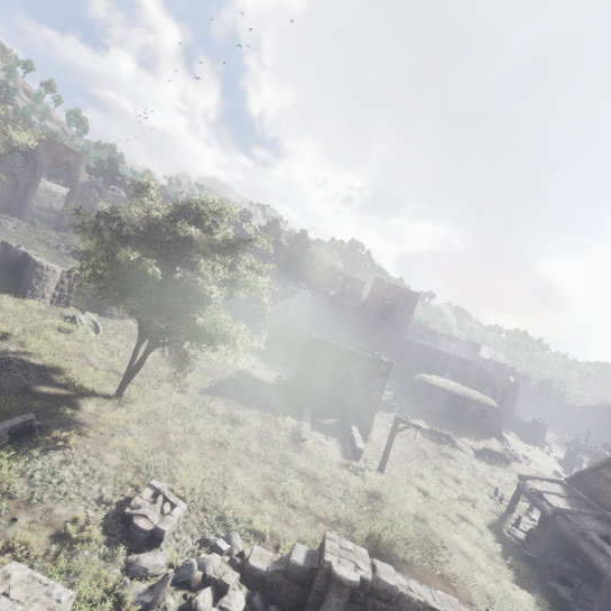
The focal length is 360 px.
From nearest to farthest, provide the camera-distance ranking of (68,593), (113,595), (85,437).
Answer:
(68,593), (113,595), (85,437)

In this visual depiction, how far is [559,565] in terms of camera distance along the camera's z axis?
56.4 feet

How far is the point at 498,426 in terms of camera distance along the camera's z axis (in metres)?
36.2

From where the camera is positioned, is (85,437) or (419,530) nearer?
(85,437)

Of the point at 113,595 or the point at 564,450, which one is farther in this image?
the point at 564,450

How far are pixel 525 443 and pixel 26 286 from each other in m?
50.4

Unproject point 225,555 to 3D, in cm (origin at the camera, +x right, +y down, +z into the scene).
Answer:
(-227, 718, 1077)

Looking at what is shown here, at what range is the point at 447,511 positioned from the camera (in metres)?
19.9

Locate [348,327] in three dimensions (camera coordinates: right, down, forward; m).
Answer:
(5.49, 2.81, 45.56)

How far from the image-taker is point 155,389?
1888cm

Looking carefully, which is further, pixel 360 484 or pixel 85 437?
pixel 360 484

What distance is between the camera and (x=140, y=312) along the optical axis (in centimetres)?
1435

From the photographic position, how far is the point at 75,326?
68.7ft

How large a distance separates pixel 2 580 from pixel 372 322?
41622 mm

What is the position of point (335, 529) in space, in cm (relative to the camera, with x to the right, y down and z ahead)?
(117, 845, 1395)

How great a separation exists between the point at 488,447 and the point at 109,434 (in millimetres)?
29868

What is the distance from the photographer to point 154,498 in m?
11.0

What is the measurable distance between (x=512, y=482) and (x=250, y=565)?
2629cm

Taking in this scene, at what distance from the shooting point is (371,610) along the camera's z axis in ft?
31.2

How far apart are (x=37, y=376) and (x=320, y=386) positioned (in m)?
15.7

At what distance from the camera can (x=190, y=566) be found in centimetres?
936

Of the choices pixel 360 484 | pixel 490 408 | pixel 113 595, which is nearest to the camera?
pixel 113 595

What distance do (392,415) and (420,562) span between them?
1992 cm
